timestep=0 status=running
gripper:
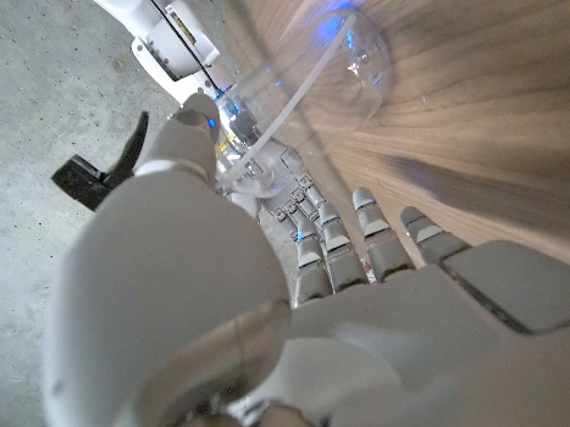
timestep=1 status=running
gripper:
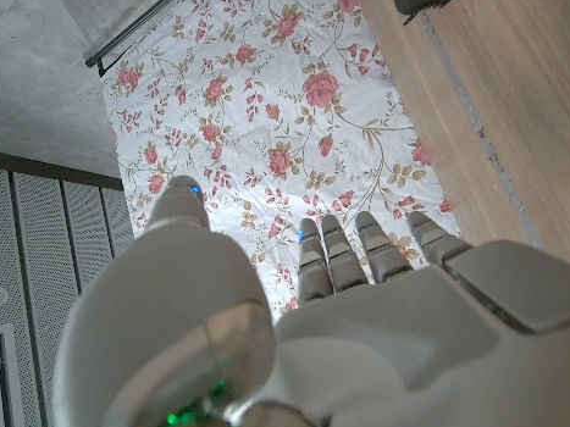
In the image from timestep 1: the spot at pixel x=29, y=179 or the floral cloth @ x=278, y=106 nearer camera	The floral cloth @ x=278, y=106.
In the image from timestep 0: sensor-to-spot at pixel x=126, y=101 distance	77.2 cm.
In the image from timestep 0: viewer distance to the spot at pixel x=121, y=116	78.0 cm.
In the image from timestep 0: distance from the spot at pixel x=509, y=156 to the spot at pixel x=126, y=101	88.0 cm.
